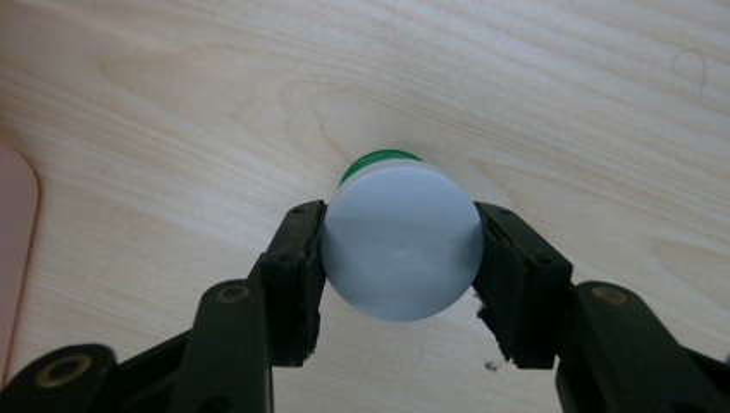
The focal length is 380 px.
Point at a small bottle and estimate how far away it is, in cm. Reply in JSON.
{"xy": [403, 236], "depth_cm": 8.8}
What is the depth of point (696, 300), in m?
0.161
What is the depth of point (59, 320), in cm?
17.2
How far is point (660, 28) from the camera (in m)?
0.140
